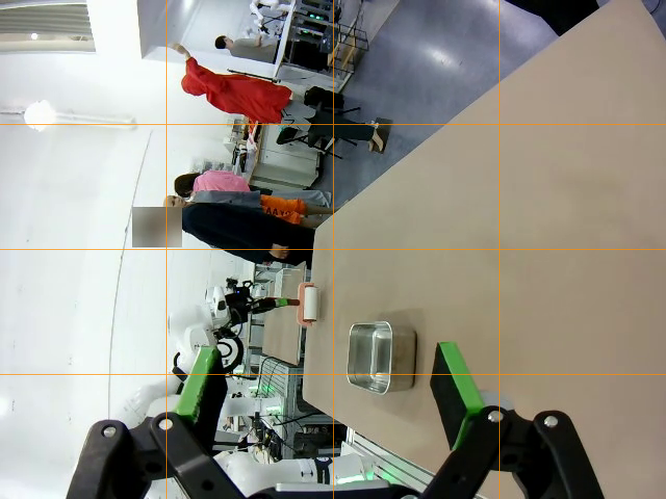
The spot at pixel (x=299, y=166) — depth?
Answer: 4.14 meters
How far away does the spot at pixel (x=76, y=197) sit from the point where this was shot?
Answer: 3.87 meters
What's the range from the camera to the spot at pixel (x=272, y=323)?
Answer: 2.65 meters
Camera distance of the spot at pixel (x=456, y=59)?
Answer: 2.01 meters
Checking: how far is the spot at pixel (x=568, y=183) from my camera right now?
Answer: 0.38 meters
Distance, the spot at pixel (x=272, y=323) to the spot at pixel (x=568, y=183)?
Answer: 2.45 meters
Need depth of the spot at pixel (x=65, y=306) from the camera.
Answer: 3.68 meters
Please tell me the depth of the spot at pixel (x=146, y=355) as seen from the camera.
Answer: 4.04 meters
